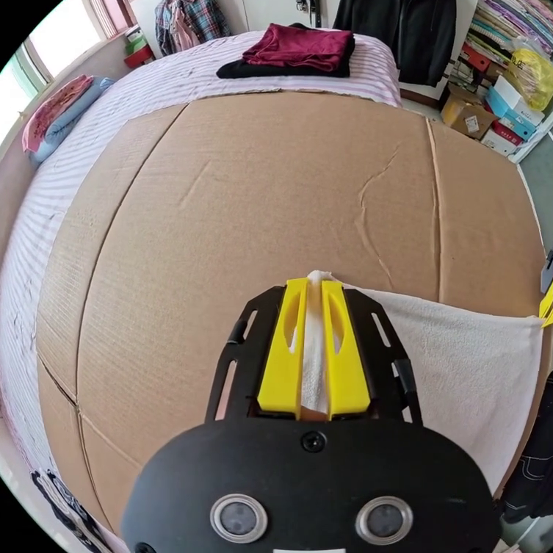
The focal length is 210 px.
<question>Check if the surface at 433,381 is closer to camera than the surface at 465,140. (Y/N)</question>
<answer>Y</answer>
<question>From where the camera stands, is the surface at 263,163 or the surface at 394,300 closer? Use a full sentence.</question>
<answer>Of the surface at 263,163 and the surface at 394,300, nearest the camera position is the surface at 394,300.</answer>
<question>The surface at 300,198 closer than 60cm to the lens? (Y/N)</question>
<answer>Y</answer>
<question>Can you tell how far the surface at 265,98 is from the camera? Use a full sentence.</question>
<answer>From the lens, the surface at 265,98 is about 40.2cm away.</answer>
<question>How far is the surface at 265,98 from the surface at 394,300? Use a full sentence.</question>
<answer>Going straight from the surface at 265,98 to the surface at 394,300 covers 53.4cm.</answer>
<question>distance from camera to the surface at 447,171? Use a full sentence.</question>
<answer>Looking through the camera, the surface at 447,171 is about 27.3cm away.</answer>
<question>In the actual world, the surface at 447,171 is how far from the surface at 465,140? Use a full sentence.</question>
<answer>A string stretched from the surface at 447,171 to the surface at 465,140 would measure 17.1cm.</answer>
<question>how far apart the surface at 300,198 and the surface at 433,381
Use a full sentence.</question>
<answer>The straight-line distance between the surface at 300,198 and the surface at 433,381 is 31.6cm.</answer>
